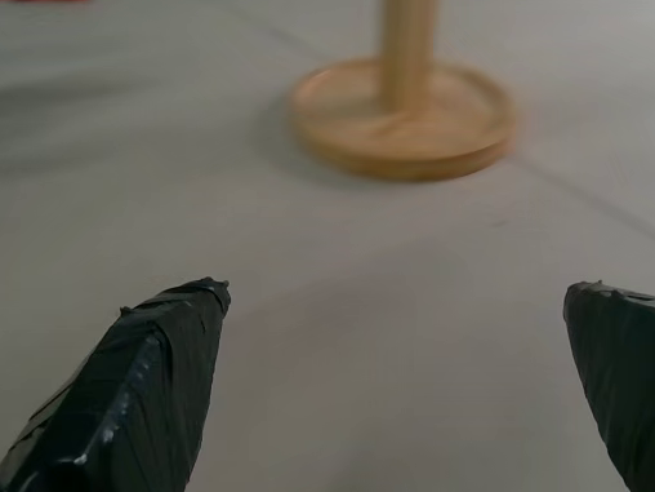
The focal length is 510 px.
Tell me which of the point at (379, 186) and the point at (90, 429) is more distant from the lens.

the point at (379, 186)

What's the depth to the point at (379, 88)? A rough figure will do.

28 cm

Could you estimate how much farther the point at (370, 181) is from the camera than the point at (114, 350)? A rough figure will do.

18 cm

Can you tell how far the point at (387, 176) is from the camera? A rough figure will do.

24 cm

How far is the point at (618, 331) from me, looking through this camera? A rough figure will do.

8 cm

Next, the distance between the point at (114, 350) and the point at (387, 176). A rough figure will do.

19 cm

